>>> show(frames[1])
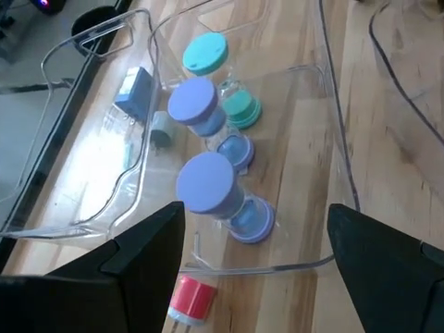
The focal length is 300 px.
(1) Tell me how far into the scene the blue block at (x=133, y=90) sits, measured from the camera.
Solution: Roughly 38.1 cm from the viewpoint.
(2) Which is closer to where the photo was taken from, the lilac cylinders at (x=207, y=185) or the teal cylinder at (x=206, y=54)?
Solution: Looks like the lilac cylinders.
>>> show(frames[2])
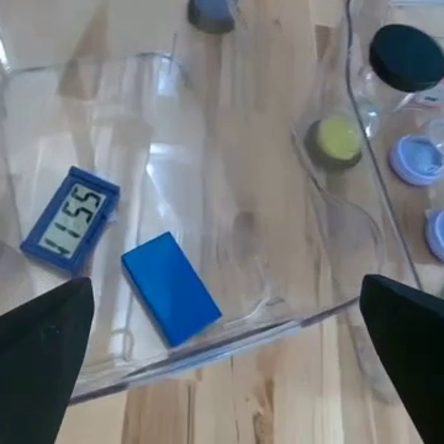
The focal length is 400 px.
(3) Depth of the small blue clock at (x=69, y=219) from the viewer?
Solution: About 24.2 cm.
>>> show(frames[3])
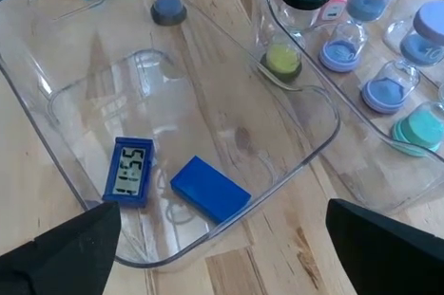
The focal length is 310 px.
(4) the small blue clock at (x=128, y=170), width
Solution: Somewhere near 3.7 cm.
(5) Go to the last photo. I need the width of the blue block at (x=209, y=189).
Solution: Around 3.6 cm across.
